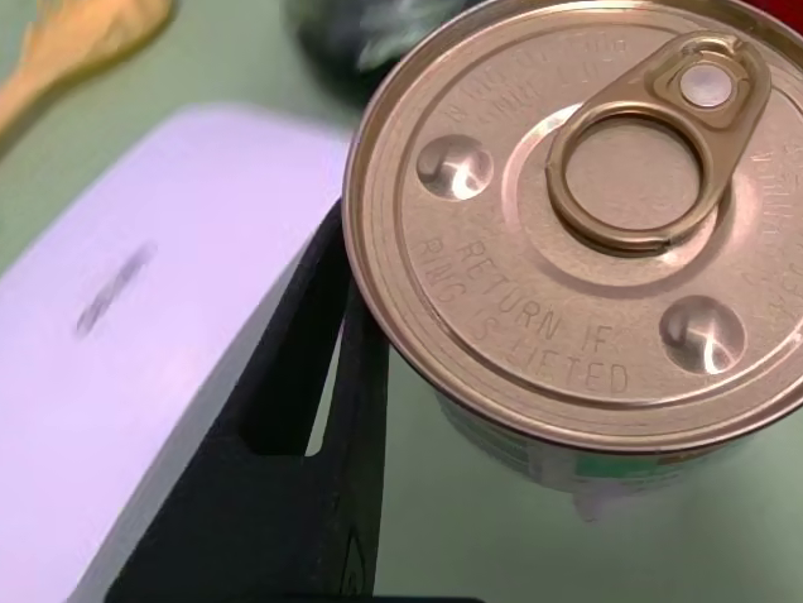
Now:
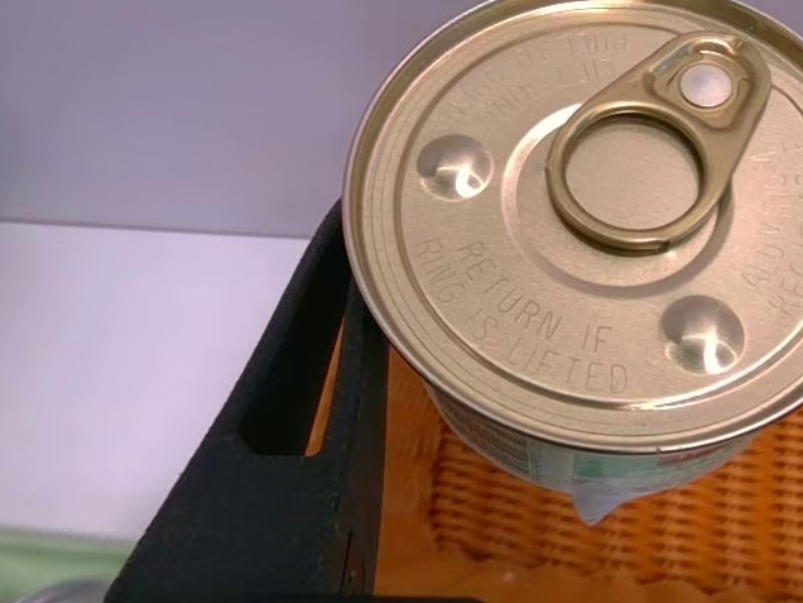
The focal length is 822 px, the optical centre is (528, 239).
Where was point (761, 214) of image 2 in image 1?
moved
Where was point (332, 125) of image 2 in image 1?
out of view
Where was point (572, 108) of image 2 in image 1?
moved
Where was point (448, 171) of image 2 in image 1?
moved
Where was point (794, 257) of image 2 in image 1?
moved
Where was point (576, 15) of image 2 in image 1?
moved
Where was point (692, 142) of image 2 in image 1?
moved
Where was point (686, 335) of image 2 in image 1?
moved
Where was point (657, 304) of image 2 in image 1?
moved
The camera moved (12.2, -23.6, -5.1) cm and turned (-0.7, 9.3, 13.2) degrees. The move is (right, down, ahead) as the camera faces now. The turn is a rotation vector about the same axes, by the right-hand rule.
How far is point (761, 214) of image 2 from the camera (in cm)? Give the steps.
In image 1: it moved, so can't triangulate
Estimated depth ≈ 9.9 cm
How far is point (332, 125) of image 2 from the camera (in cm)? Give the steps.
In image 1: out of view, so can't triangulate
Estimated depth ≈ 36.3 cm
